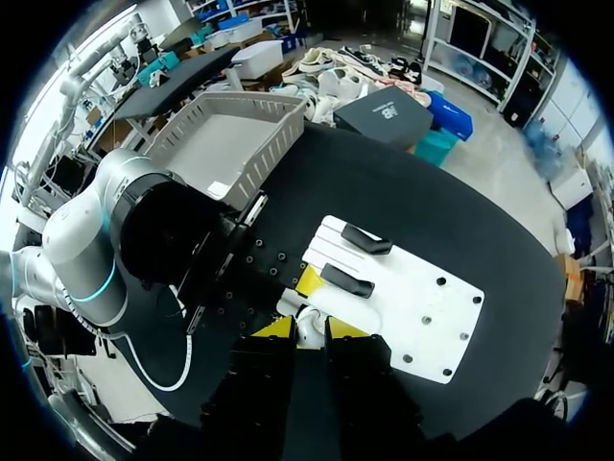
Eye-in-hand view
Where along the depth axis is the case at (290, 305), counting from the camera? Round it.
About 27 cm.
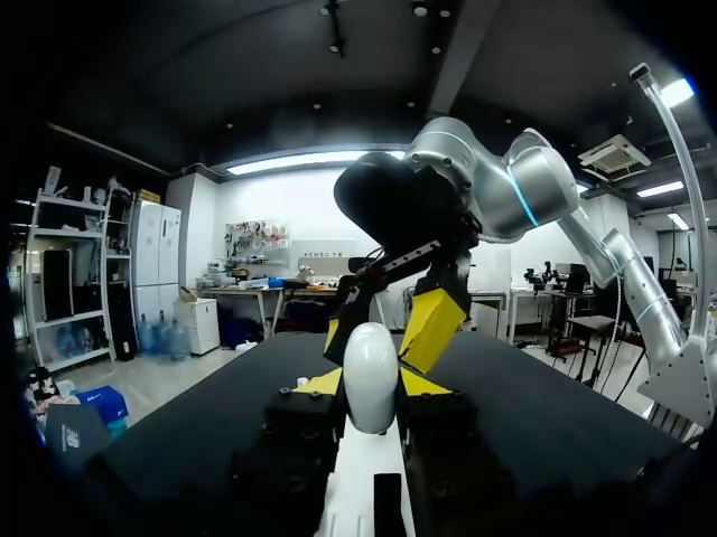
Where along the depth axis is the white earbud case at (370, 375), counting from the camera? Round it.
About 9 cm.
